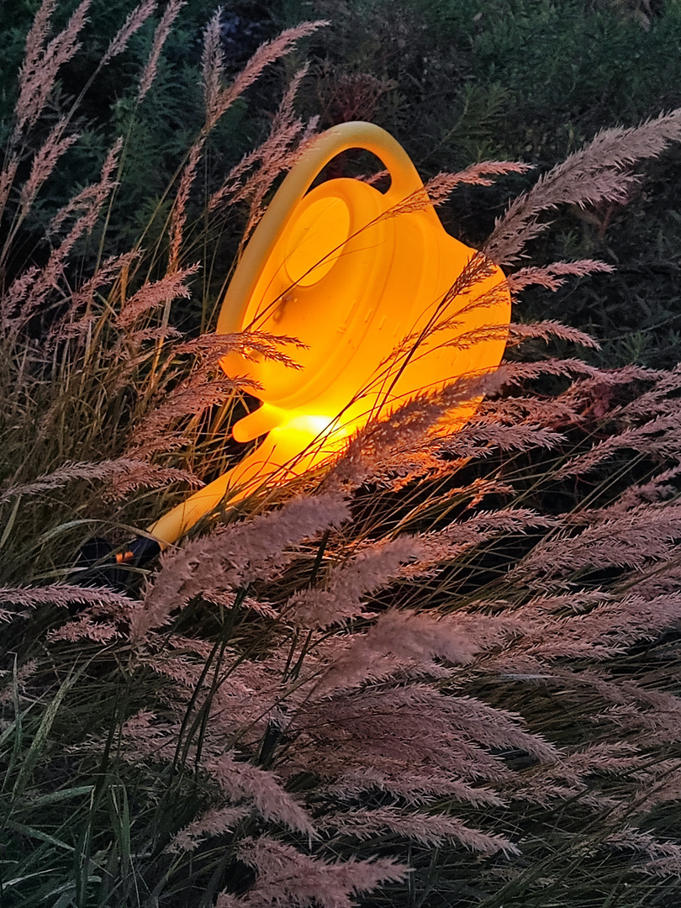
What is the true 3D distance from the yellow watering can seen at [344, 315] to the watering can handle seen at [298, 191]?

13.4 cm

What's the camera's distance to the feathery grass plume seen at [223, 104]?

113.2 cm

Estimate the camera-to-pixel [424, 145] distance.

142.6 cm

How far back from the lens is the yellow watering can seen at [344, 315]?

110.0 cm

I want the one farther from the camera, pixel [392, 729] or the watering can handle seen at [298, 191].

The watering can handle seen at [298, 191]

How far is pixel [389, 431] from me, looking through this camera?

72.8 cm

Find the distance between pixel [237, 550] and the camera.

67.2 cm

